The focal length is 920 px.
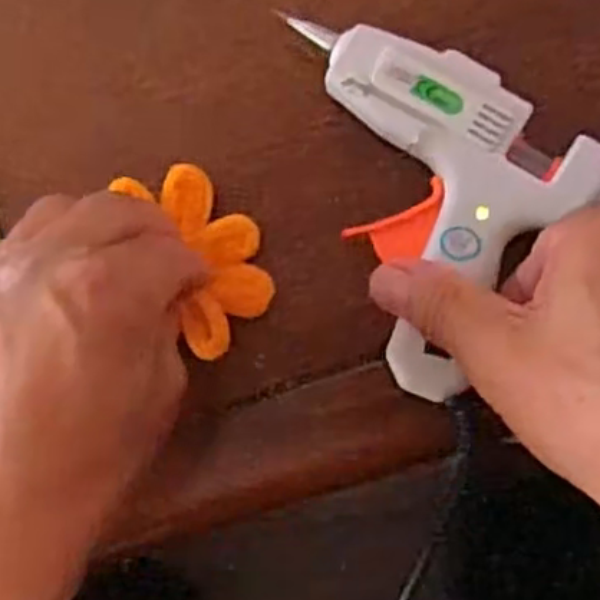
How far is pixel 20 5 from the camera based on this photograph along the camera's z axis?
0.379 m

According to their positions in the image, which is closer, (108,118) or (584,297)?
(584,297)

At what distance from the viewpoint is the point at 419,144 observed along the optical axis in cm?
34.8

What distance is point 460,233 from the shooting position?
34.3 centimetres

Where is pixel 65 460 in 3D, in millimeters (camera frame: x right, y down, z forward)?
(-70, 48, 269)

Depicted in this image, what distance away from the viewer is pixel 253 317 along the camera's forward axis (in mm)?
363

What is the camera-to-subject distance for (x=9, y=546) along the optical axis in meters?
0.260

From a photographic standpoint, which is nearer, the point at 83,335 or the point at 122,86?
the point at 83,335

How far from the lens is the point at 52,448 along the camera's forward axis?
0.877 ft

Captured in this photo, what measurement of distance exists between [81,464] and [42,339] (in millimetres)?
39

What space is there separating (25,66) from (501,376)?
0.751ft

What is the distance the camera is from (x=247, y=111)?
369 mm

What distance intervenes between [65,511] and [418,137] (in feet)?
0.610

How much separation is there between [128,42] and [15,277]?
0.462 ft

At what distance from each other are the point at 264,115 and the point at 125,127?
2.20 inches

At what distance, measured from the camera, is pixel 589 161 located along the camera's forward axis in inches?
13.47

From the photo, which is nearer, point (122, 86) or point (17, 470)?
point (17, 470)

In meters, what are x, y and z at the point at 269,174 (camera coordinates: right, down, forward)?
(-0.013, -0.050, 0.368)

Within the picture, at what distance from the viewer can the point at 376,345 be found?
36.2cm

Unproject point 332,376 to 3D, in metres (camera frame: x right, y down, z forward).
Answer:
(0.013, 0.031, 0.364)

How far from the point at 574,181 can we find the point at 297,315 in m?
0.115
